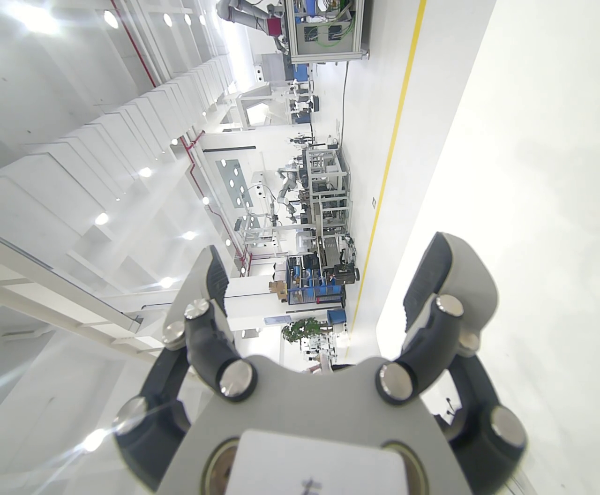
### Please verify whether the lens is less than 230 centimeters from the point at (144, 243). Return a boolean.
false

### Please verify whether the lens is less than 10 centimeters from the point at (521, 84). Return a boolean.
false

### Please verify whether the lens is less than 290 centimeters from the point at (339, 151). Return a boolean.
false

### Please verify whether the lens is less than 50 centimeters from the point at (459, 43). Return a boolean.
false

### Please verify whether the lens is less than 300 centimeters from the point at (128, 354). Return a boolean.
false

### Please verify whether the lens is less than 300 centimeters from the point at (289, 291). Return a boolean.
false

